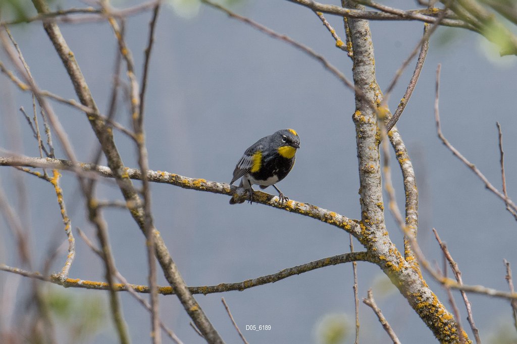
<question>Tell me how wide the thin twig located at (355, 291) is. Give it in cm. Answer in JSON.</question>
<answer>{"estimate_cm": 0.6}</answer>
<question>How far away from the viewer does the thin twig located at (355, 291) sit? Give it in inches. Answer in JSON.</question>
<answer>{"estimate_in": 41.9}</answer>
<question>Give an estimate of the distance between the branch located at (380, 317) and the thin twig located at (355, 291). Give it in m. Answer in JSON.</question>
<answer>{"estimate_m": 0.062}</answer>
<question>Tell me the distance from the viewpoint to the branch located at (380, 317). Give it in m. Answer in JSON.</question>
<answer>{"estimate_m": 1.014}</answer>
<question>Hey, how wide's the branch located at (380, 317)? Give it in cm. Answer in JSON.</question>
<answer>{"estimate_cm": 0.7}</answer>
